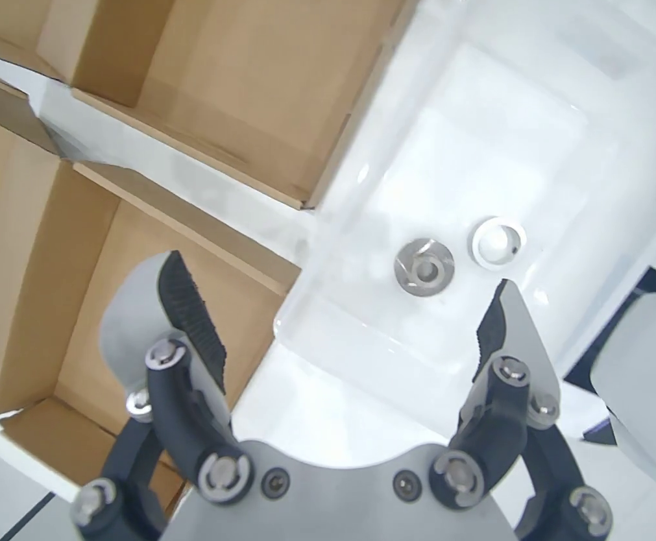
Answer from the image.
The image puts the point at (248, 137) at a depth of 0.29 meters.
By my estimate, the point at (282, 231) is 0.31 meters from the camera.
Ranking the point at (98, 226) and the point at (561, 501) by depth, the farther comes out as the point at (98, 226).
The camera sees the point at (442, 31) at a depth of 0.26 meters.
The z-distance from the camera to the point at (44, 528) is 0.54 meters.
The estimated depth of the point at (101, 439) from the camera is 0.37 meters.
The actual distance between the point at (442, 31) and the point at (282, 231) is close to 0.23 meters.
